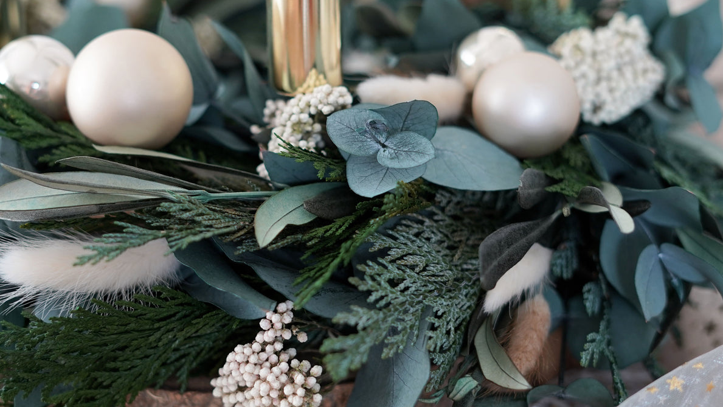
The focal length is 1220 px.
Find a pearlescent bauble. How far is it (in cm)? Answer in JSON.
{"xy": [129, 89], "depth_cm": 39.1}
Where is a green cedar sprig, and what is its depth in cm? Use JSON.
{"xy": [73, 376], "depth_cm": 35.6}
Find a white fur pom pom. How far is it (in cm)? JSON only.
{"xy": [75, 281], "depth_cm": 36.4}
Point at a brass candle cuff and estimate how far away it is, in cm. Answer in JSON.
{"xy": [304, 29], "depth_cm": 39.4}
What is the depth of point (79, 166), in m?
0.368
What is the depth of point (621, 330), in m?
0.394
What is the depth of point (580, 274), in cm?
41.1
